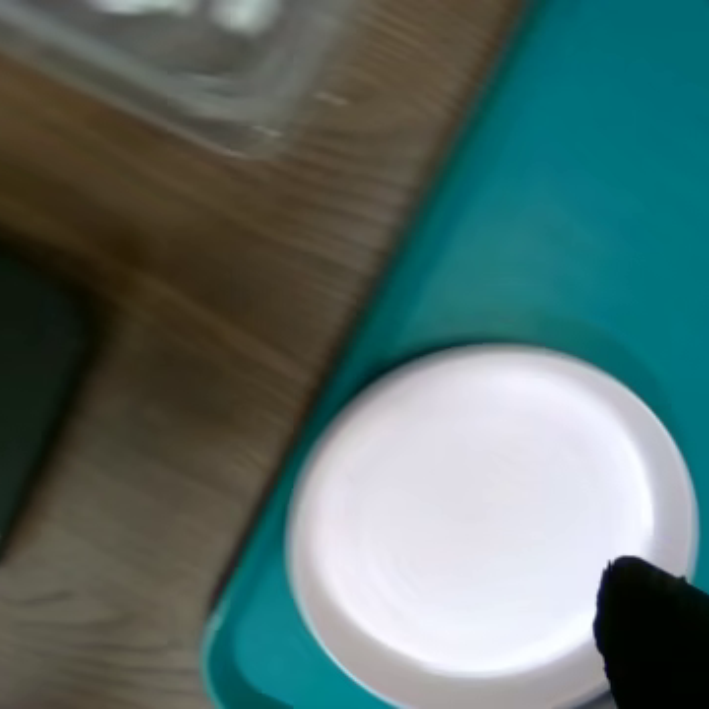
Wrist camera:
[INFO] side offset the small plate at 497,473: right: 9.7 centimeters
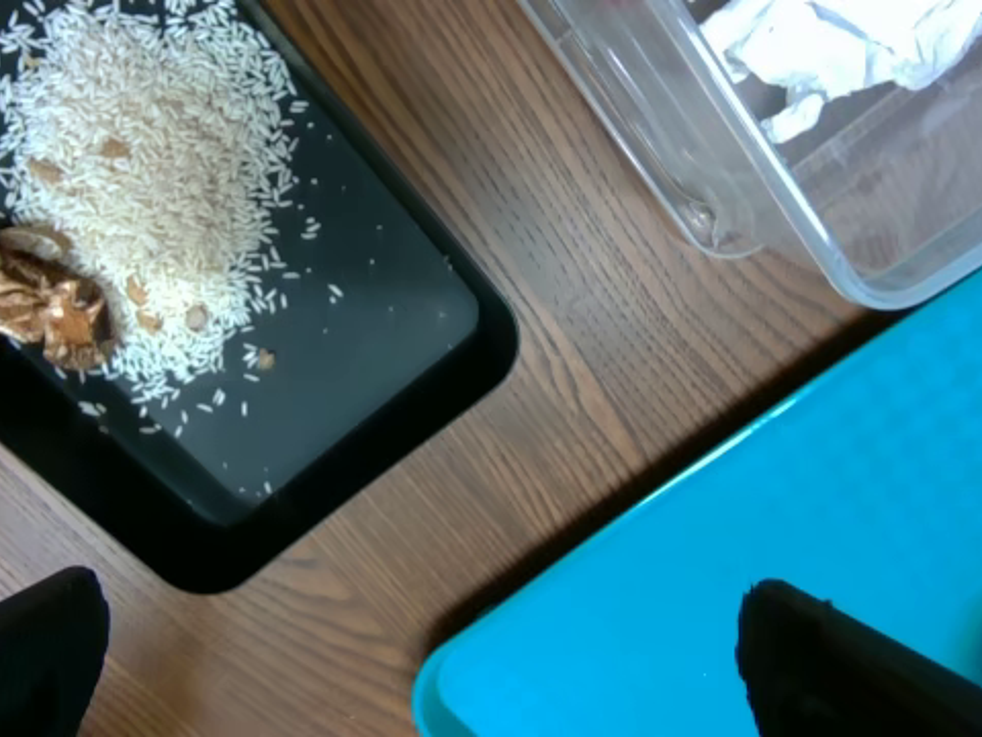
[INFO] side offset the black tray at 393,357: left: 1.5 centimeters
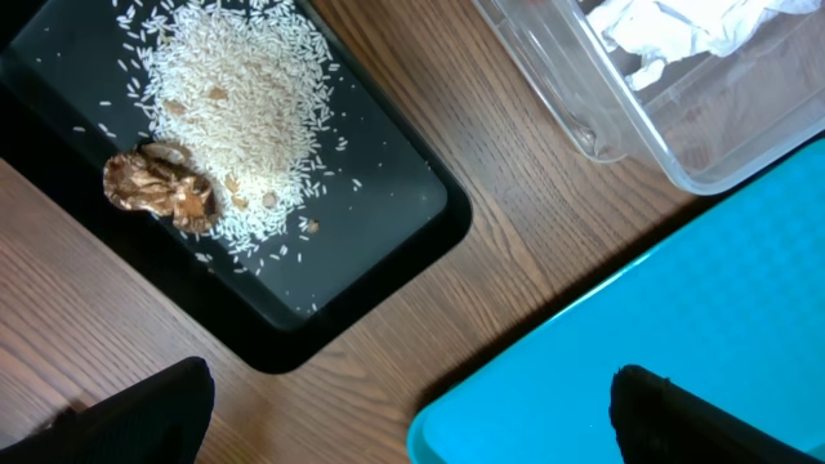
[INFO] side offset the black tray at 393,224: left: 1.5 centimeters
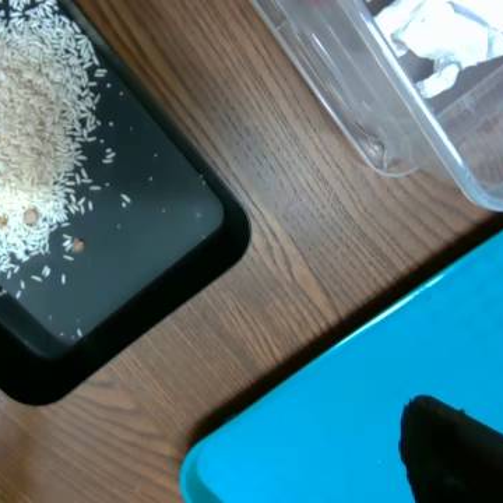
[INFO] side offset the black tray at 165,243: left: 1.5 centimeters
